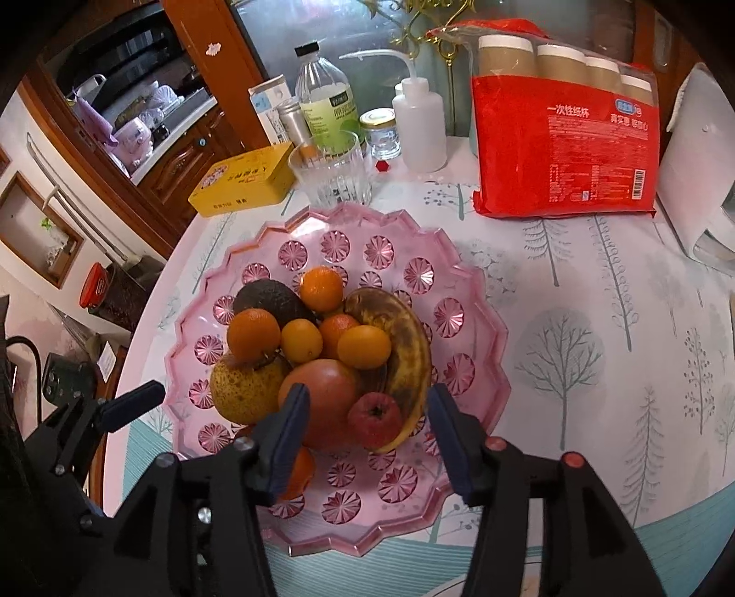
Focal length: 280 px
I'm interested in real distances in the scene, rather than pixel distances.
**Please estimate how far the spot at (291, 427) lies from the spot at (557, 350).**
9.0 in

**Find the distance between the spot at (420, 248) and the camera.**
8.5 in

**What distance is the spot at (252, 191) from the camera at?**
13.9 in

